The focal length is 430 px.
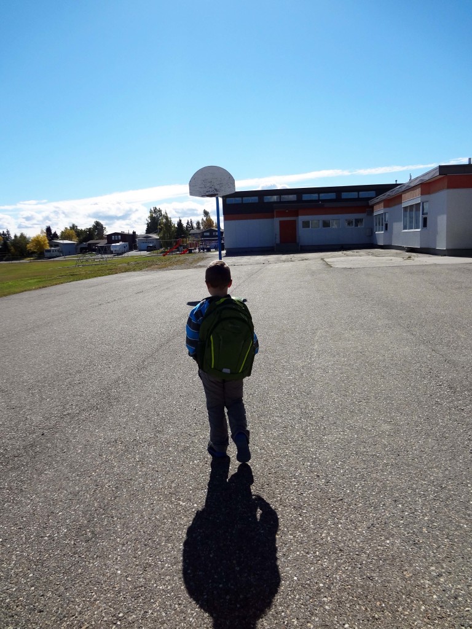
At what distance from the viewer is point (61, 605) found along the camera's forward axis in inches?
83.4

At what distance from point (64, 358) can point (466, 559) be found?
232 inches

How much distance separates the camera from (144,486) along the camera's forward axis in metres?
3.08

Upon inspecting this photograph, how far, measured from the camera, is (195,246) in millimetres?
49469

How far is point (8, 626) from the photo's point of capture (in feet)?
6.61

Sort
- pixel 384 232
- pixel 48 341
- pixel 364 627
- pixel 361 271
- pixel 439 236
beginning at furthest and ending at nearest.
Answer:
1. pixel 384 232
2. pixel 439 236
3. pixel 361 271
4. pixel 48 341
5. pixel 364 627

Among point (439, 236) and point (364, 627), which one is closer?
point (364, 627)

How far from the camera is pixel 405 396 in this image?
4430 mm

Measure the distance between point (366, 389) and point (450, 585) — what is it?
2.67 meters

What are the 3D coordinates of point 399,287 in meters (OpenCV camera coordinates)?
(4.47, -0.75, 11.80)

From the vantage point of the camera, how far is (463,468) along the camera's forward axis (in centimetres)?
309

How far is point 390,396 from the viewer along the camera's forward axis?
14.6 feet

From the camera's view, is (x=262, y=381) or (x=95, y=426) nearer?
(x=95, y=426)

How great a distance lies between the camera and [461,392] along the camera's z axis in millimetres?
4418

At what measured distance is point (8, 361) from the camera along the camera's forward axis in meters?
6.70

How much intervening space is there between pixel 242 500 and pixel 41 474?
1.61m

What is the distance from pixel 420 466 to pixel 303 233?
1400 inches

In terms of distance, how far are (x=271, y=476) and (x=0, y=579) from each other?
1.74 metres

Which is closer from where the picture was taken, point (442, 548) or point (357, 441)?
point (442, 548)

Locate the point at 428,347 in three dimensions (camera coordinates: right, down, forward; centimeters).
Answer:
(271, 47, 607)

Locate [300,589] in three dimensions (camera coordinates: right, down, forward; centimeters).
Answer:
(32, 136, 213)

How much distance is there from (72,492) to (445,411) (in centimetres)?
327

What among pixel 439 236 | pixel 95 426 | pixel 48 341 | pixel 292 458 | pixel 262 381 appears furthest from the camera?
pixel 439 236
